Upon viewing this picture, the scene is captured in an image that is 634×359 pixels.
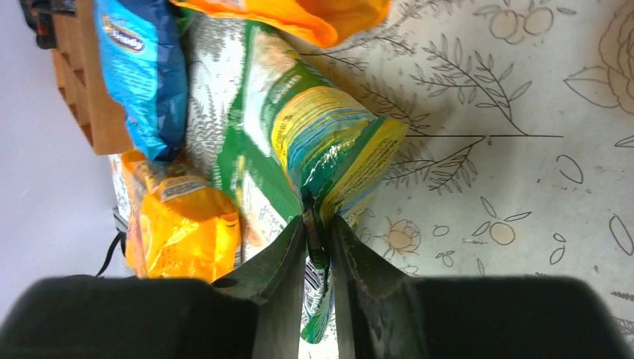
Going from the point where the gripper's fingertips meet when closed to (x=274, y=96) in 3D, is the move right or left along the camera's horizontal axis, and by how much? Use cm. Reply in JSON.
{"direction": "left", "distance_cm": 2.1}

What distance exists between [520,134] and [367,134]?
0.180 feet

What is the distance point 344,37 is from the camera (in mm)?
127

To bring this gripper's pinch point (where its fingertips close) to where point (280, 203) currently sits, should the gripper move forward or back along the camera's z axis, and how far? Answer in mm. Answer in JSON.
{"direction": "forward", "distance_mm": 27}

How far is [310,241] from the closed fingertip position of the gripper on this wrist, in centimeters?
1.7

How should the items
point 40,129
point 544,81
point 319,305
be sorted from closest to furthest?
point 544,81 → point 319,305 → point 40,129

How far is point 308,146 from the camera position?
12.8 cm

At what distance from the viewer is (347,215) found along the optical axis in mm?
143

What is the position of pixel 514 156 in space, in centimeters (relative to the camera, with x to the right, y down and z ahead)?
(7.1, -1.0, 11.8)

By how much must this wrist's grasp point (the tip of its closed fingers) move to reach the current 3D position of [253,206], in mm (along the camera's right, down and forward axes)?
(-42, -4, 60)

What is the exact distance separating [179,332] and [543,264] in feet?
0.428

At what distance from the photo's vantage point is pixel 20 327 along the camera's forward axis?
3.1 centimetres

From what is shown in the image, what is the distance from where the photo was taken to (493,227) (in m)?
0.129

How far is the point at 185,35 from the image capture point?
0.283 m

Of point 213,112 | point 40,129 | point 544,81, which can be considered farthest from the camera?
point 40,129

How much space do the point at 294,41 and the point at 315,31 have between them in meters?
0.073

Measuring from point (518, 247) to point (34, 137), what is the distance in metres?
0.751

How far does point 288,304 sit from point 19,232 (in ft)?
2.422

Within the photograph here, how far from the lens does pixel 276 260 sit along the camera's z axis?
0.091 metres

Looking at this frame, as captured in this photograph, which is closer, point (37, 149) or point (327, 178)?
point (327, 178)

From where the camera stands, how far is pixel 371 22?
0.137m

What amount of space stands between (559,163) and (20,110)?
0.759 meters

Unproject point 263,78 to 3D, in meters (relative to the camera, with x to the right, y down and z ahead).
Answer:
(-0.029, -0.053, 0.164)

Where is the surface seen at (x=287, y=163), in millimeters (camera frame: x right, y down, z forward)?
(-14, -9, 139)

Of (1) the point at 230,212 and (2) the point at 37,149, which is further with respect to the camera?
(2) the point at 37,149

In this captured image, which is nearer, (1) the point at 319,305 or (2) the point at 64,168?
(1) the point at 319,305

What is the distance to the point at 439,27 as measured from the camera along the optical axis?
12.8cm
